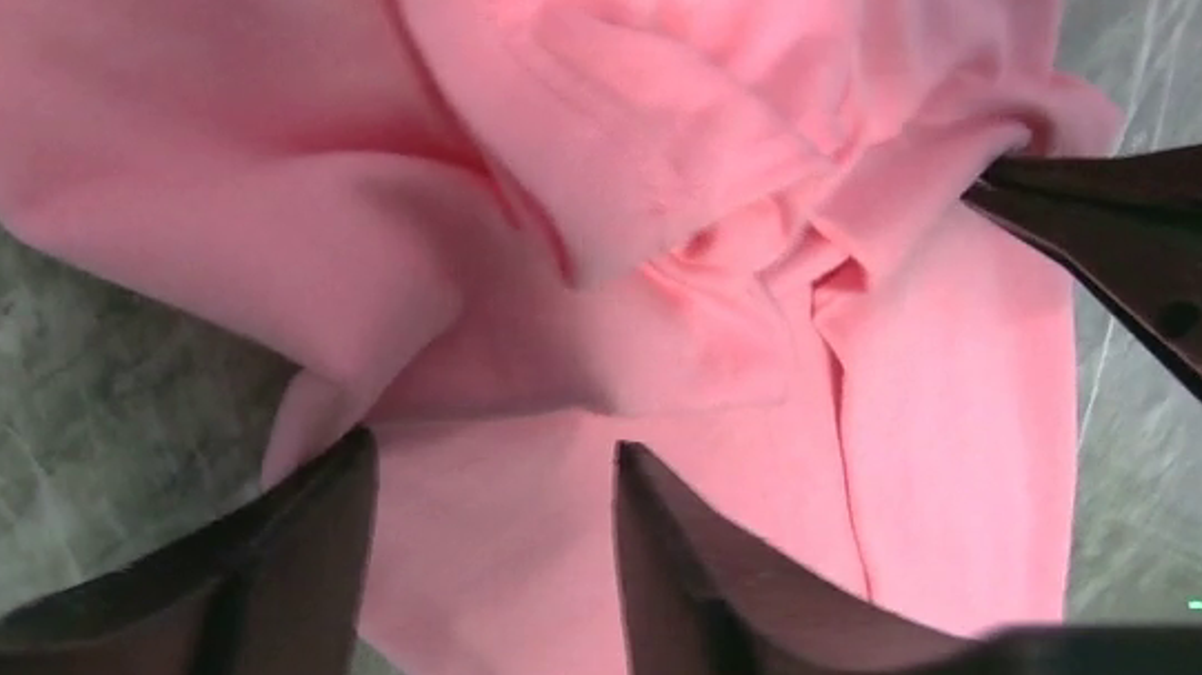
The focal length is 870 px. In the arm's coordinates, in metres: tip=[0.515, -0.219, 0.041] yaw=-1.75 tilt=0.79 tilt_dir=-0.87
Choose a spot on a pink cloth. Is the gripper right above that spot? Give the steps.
Pink cloth: at (569, 129)
Spot straight below the gripper: (453, 432)
Offset right in the image: about 0.011 m
Offset up in the image: about 0.055 m
Image right, in the arm's axes = (cos(yaw), sin(yaw)) = (cos(-1.75), sin(-1.75)) = (-0.178, -0.984)
Image up, in the arm's axes = (-sin(yaw), cos(yaw)) = (0.984, -0.178)
Move = offset right * image right + offset up * image up = 0.011 * (-0.178, -0.984) + 0.055 * (0.984, -0.178) = (0.052, -0.021) m
New position = tip + move = (0.515, -0.219) + (0.052, -0.021) = (0.567, -0.240) m
Length of the move = sqrt(0.052^2 + (-0.021)^2) = 0.056 m
Lined up (within 0.02 m)? 0.056 >= 0.02, so no
